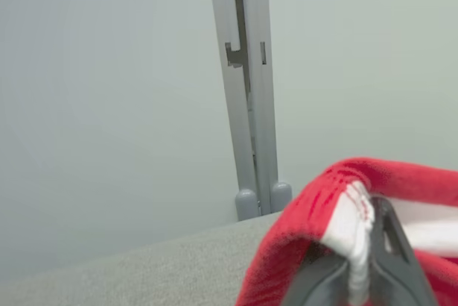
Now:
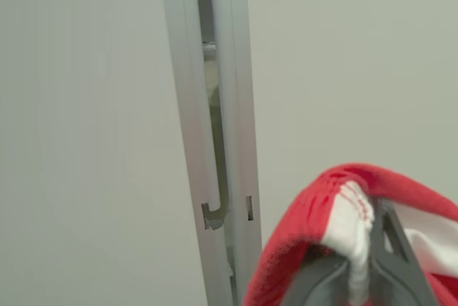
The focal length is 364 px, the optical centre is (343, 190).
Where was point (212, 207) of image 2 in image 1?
[234, 47]
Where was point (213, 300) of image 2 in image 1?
[234, 132]
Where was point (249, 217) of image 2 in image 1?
[263, 62]
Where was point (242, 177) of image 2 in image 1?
[257, 24]
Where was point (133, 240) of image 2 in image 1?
[172, 67]
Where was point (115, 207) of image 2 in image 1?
[158, 36]
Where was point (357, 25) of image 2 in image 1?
out of view
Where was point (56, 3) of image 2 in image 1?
out of view
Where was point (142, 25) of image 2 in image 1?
out of view
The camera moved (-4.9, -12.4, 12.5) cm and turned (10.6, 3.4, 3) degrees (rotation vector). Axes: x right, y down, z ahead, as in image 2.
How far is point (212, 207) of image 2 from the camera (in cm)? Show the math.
Same point in image 1: (234, 47)
Lens distortion: small
With the camera's turn undone = (234, 47) rotated by (-10.6, -3.4, -3) degrees = (211, 124)
Shift in y = 124 - 207 = -83 px
Pixels from centre = 124 - 190 = -66 px
Depth = (focal length * move down - pixels from centre * move ahead) / shift = (364 * (-12.4) - (-66) * 12.5) / (-83) = (-4513.6 - (-825)) / (-83) = -3688.6 / (-83) = 44.4 cm
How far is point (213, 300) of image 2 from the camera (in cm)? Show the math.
Same point in image 1: (234, 132)
Lens distortion: small
With the camera's turn undone = (234, 132) rotated by (-10.6, -3.4, -3) degrees = (210, 206)
Shift in y = 206 - 300 = -94 px
Pixels from centre = 206 - 190 = 16 px
Depth = (focal length * move down - pixels from centre * move ahead) / shift = (364 * (-12.4) - 16 * 12.5) / (-94) = (-4513.6 - 200) / (-94) = -4713.6 / (-94) = 50.1 cm
